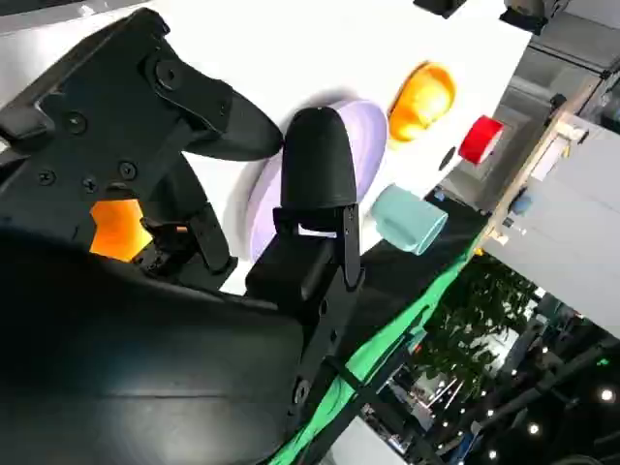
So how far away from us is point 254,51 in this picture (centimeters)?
I'd say 23.6 cm.
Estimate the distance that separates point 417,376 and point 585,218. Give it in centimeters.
About 298.4 cm apart.
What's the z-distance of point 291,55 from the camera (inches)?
Looks like 10.4 in.
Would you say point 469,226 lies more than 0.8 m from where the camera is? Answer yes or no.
Yes.
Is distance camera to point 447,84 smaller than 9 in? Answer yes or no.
No.
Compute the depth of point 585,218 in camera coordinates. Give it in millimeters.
It's roughly 2136 mm from the lens.
